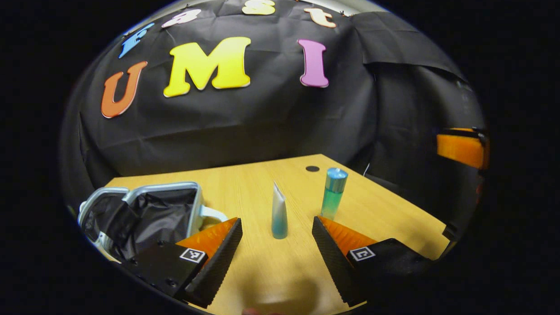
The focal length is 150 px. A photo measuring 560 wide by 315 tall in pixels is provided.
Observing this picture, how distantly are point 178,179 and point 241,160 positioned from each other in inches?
10.69

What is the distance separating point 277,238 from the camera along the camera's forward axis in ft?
0.759

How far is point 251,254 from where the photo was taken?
0.634ft

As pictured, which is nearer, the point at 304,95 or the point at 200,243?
the point at 200,243

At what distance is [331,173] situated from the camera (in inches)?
7.90

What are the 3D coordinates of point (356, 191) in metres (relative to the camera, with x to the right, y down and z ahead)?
(0.227, 0.113, 0.377)

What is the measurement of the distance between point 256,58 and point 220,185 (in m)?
0.561

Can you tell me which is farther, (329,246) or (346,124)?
(346,124)

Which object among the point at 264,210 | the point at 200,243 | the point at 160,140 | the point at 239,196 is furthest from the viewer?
the point at 160,140

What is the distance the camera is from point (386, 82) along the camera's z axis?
1.583 feet

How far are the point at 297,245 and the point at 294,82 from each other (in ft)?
2.043

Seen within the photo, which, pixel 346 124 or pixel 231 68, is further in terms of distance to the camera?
pixel 346 124

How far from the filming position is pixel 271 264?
175 millimetres

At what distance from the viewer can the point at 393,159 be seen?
1.877 feet

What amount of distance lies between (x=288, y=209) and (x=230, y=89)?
0.497 m

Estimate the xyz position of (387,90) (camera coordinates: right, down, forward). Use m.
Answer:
(0.530, -0.378, 0.492)

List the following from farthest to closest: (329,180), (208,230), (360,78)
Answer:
(360,78), (329,180), (208,230)

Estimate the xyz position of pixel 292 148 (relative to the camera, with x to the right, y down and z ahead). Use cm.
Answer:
(5.6, -4.8, 63.4)

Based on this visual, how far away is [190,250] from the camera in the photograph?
5.8 centimetres

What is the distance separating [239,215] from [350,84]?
30.98 inches

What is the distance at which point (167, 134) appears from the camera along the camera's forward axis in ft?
1.431

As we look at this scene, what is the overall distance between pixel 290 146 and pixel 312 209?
1.211 ft

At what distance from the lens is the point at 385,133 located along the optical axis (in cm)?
60.7
